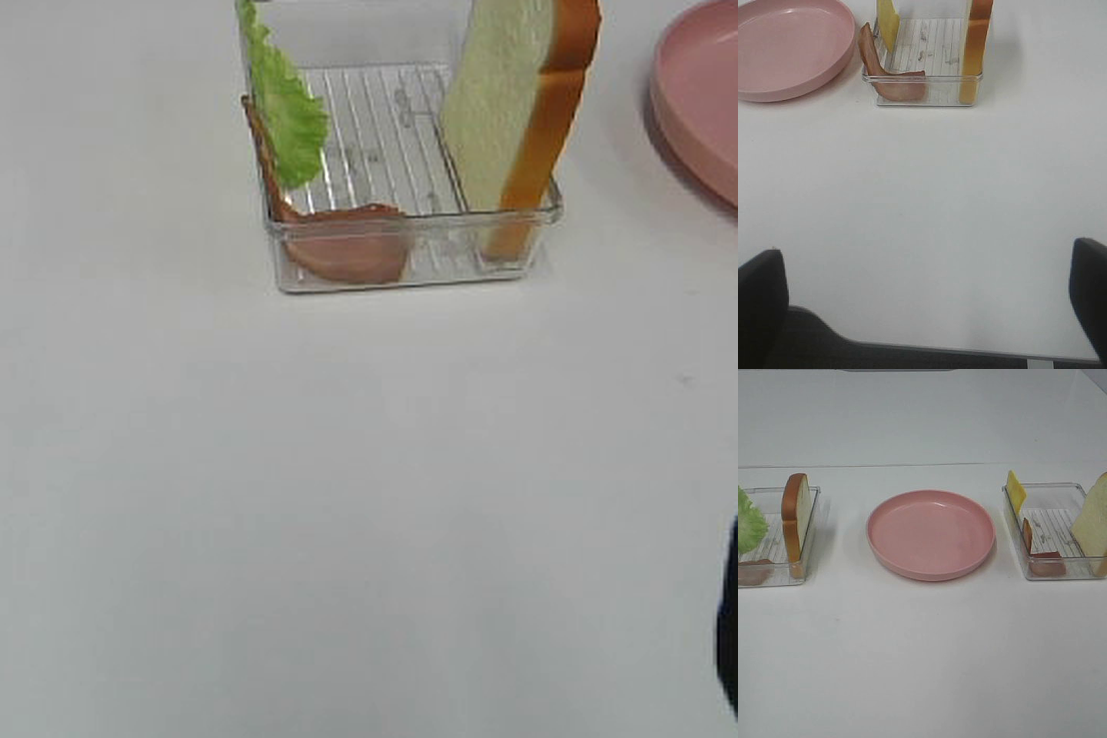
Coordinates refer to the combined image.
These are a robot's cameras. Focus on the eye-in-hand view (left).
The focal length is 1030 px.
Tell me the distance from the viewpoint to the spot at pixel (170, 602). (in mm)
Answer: The camera is 382 millimetres from the spot at pixel (170, 602).
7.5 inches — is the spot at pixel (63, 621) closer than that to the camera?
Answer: No.
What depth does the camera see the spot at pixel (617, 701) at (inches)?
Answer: About 14.7 inches from the camera.
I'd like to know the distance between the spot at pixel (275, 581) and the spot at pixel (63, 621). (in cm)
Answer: Best guess: 7.8 centimetres.
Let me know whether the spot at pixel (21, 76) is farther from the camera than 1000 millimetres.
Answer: No.
